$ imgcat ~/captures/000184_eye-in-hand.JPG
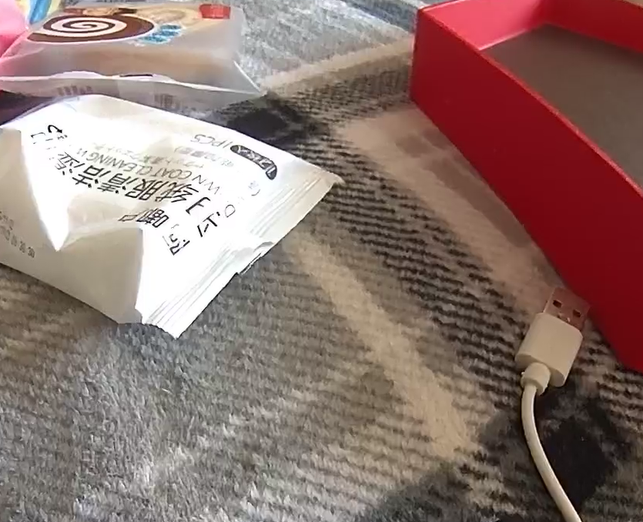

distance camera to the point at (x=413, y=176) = 16.2 centimeters
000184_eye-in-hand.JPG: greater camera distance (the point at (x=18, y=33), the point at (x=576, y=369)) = the point at (x=18, y=33)
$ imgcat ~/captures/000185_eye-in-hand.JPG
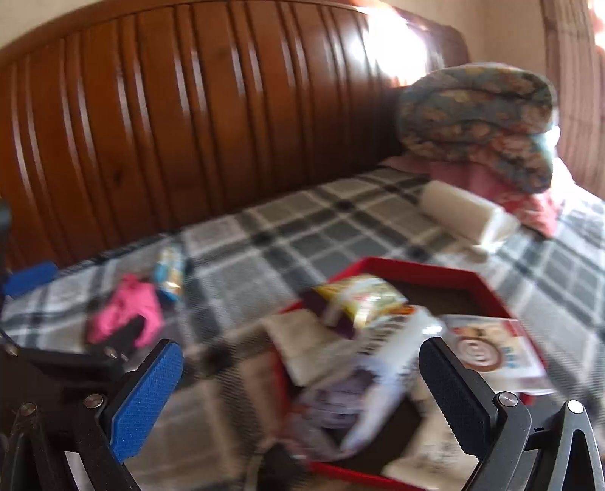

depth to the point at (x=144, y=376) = 6.1 centimeters
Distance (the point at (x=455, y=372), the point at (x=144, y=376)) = 11.0 centimeters
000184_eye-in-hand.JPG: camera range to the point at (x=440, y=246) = 14.4 centimeters
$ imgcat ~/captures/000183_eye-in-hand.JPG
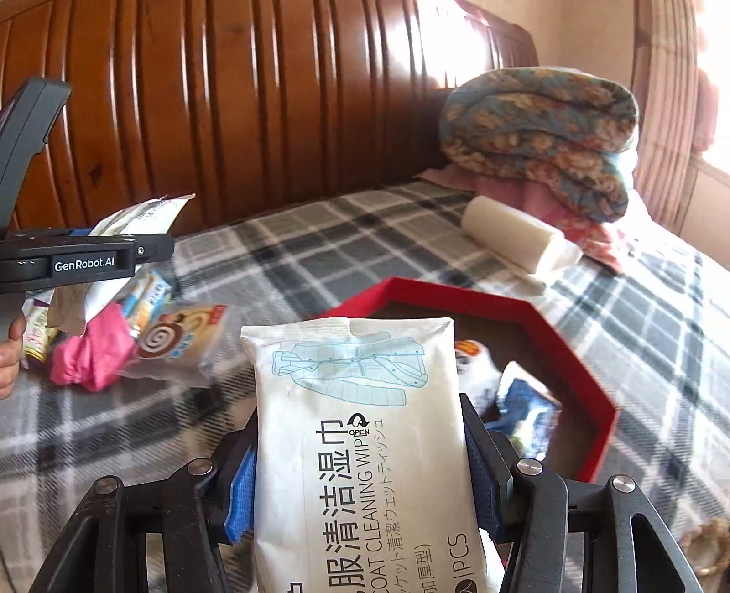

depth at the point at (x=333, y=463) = 7.6 centimeters
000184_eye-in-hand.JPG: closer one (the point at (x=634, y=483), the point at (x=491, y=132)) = the point at (x=634, y=483)
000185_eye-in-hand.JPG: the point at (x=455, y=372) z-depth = 6.5 centimeters
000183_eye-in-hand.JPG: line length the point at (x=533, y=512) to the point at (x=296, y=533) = 6.4 centimeters
